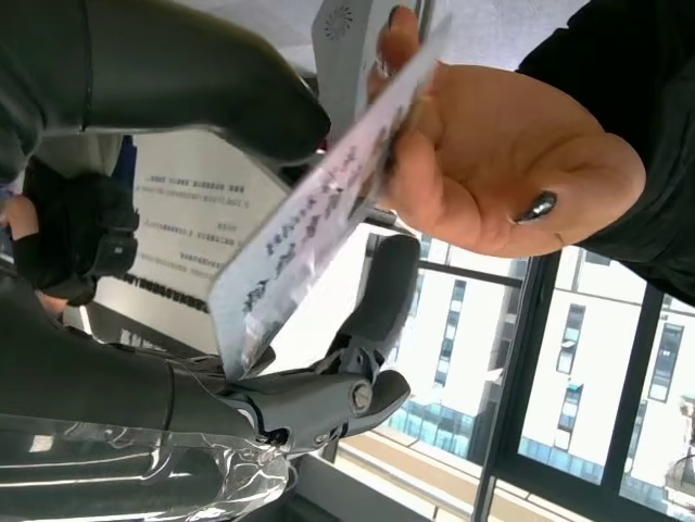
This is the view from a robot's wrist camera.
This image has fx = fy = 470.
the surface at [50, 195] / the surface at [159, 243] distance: 2.38 m
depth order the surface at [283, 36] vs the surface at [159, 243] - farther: the surface at [159, 243]
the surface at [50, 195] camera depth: 2.00 m
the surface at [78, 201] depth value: 2.01 m
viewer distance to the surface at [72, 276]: 1.99 m
